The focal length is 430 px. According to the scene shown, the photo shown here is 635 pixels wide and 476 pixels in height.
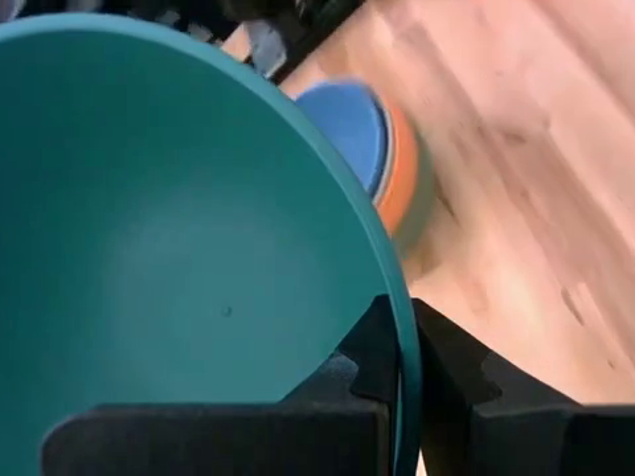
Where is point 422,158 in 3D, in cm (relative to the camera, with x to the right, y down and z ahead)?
(8.6, -6.5, 34.1)

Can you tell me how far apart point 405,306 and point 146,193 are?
100mm

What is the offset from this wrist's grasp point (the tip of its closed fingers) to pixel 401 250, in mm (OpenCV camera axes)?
(51, -9, 255)

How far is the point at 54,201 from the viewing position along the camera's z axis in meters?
0.147

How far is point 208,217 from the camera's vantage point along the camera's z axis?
0.144 meters

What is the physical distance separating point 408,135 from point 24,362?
0.266 m

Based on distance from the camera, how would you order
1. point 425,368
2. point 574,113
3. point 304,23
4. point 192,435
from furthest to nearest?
point 304,23 > point 574,113 > point 425,368 > point 192,435

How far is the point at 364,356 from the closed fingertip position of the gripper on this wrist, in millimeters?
39

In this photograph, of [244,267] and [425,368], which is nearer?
[425,368]

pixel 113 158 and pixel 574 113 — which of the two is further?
pixel 574 113

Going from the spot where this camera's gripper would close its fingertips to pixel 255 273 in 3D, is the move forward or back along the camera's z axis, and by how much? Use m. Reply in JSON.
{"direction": "forward", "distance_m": 0.035}

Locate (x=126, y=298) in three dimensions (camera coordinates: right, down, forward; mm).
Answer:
(-66, 21, 156)

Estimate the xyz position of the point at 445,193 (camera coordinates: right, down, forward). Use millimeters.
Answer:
(118, -41, 386)

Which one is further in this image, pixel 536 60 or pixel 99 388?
pixel 536 60

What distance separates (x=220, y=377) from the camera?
0.490 feet

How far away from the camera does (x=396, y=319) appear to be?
0.273 ft

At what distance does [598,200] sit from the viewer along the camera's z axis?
11.68 inches

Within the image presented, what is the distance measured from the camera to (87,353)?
0.518 ft

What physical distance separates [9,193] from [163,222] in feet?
0.149

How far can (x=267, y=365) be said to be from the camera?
14.3 centimetres

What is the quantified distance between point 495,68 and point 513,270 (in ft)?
0.631

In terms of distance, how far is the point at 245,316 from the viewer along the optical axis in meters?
0.146

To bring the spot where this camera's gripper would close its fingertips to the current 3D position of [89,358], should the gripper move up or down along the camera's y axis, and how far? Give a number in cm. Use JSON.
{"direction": "down", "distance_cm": 2.2}

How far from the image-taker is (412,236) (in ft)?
1.167

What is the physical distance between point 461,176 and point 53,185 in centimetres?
32.0

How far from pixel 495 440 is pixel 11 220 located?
15.7 centimetres

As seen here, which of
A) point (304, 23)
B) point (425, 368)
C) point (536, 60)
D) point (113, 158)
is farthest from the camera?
point (304, 23)
